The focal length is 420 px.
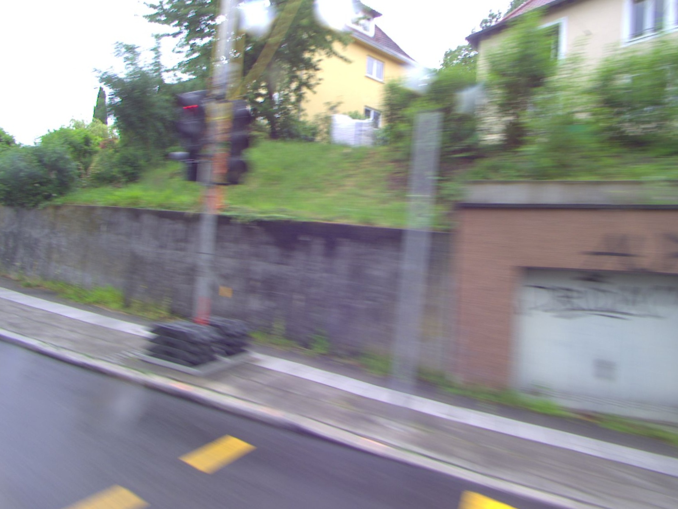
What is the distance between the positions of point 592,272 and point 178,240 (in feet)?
22.1

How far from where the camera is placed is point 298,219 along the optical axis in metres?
6.80

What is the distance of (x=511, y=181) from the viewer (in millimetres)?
6911

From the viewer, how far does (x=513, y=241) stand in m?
5.35

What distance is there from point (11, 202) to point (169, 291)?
6.43 m

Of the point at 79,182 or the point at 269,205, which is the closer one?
the point at 269,205

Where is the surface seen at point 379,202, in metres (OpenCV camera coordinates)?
(0.75, -0.90, 7.58)

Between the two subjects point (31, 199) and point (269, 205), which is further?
point (31, 199)

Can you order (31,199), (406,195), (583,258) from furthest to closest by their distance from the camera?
(31,199) > (406,195) > (583,258)

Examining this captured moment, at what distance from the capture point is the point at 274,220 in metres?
6.87

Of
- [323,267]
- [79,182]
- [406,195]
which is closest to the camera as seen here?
[323,267]

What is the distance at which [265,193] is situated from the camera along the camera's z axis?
28.9 feet

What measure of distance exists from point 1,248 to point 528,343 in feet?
41.3

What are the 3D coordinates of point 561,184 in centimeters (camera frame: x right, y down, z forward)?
(304, -92, 558)

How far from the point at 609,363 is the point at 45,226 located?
11483 millimetres

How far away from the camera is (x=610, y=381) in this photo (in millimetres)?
5140

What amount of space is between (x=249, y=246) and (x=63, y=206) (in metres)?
5.47

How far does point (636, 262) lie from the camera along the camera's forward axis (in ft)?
15.9

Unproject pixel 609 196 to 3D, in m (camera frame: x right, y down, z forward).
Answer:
(3.58, -0.74, 5.39)

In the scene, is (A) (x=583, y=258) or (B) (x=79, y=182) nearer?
(A) (x=583, y=258)

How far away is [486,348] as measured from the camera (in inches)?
212

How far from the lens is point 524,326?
5524mm

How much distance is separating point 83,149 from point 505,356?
44.3 feet
